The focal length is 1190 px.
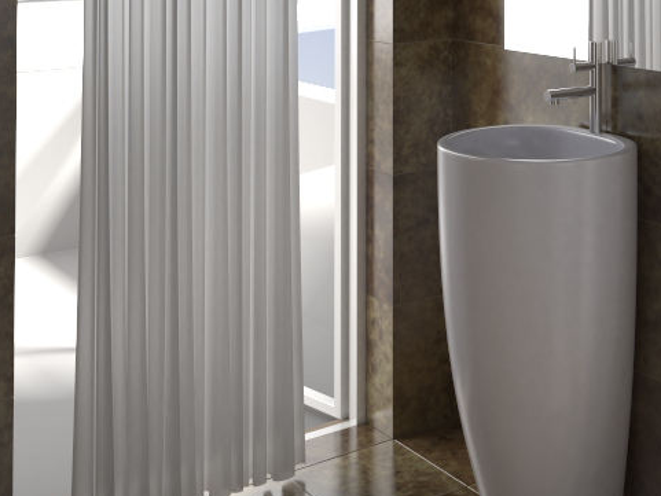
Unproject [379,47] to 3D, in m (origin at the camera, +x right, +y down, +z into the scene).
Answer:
(0.13, -0.53, 3.31)

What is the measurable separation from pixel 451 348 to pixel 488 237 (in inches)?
12.6

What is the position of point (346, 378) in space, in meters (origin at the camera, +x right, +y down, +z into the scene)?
(0.05, 0.35, 3.66)

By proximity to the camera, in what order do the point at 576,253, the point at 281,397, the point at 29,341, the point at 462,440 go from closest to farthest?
1. the point at 576,253
2. the point at 281,397
3. the point at 462,440
4. the point at 29,341

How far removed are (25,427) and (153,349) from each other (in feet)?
3.02

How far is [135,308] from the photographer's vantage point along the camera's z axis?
2.98 metres

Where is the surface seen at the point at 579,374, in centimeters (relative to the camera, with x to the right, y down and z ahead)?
(53, 26, 269)

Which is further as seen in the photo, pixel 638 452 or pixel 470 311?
pixel 638 452

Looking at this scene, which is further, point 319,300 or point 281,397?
point 319,300

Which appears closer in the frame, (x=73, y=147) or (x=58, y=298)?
(x=58, y=298)

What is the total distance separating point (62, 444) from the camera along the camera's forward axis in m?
3.68

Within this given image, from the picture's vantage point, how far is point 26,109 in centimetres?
532

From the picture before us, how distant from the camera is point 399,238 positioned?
340 cm

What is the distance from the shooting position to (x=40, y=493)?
134 inches

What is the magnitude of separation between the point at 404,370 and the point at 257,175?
0.76 meters

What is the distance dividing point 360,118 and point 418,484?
0.94 metres

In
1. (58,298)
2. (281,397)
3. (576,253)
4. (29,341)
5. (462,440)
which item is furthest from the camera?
(58,298)

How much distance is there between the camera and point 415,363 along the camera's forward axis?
139 inches

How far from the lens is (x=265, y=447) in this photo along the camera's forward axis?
326 cm

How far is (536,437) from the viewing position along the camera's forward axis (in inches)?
108

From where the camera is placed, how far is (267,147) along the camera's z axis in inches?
123

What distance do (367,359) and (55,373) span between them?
1.14 metres

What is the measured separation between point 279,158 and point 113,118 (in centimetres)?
44
